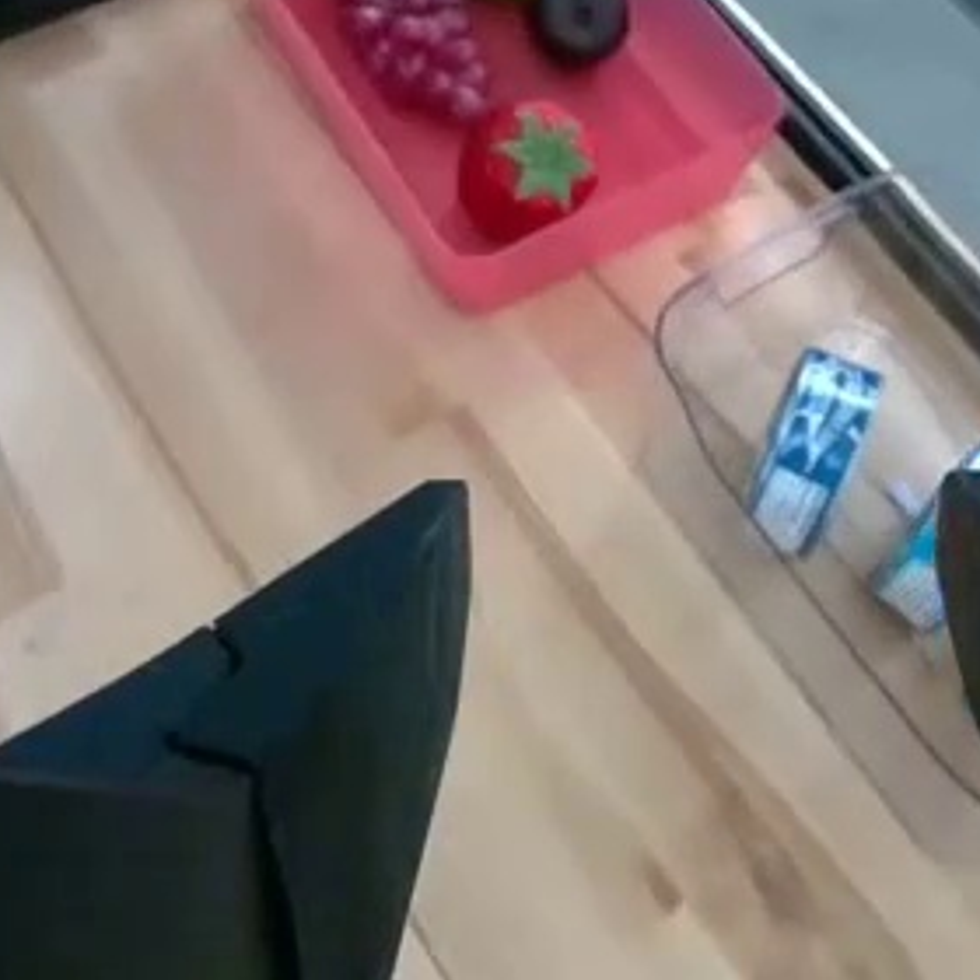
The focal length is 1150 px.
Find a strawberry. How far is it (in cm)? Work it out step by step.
Position in the image: (530, 159)
Edge pixels: (458, 197), (590, 139)
Size in pixels = √((590 - 458)² + (197 - 139)²) = 144 px
Actual size ≈ 6.6 cm
Depth = focal length · actual size / size in pixels = 1150 · 6.6 / 144 = 52.7 cm
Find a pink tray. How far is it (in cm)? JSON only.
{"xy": [677, 103], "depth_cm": 61.1}
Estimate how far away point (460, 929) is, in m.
0.42
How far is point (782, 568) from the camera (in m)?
0.50
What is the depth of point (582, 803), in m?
0.45
